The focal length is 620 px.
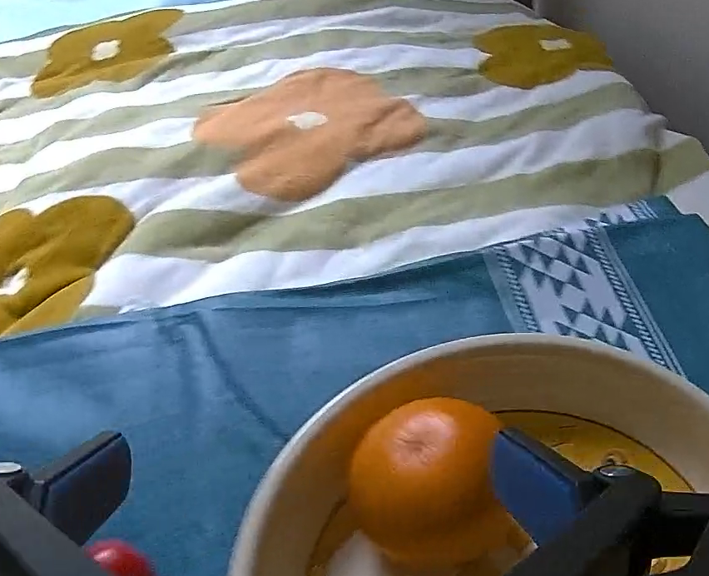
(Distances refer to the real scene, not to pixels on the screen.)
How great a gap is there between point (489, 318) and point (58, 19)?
141.5cm

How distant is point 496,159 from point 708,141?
0.456 meters

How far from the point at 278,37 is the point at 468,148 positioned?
412 millimetres

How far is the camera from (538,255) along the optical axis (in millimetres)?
316

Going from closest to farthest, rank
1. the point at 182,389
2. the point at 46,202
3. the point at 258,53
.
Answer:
the point at 182,389, the point at 46,202, the point at 258,53

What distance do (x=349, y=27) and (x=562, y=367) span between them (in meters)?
0.854

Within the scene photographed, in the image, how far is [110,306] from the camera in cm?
55.2

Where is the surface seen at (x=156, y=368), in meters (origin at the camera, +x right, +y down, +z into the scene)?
(-0.092, 0.038, 0.279)

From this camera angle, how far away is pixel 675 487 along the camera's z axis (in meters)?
0.215

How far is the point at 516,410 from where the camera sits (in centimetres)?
24.5

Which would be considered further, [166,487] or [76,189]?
[76,189]

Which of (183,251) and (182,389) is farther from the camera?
(183,251)

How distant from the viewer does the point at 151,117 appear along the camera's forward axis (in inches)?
31.76

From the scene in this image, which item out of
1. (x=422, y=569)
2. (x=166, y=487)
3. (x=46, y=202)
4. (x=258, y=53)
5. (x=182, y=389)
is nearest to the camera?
(x=422, y=569)

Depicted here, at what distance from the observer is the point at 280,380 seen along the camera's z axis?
0.271 m

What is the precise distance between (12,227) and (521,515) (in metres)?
0.698

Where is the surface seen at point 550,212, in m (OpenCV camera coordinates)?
(0.206, -0.079, 0.627)

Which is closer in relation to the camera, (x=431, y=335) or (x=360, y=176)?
(x=431, y=335)

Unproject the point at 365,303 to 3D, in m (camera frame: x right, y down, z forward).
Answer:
(0.006, 0.008, 0.305)

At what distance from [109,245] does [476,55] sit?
60.8cm

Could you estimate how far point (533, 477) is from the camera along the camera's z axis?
0.410 ft

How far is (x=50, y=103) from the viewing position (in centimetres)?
88.0

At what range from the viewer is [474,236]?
615 millimetres
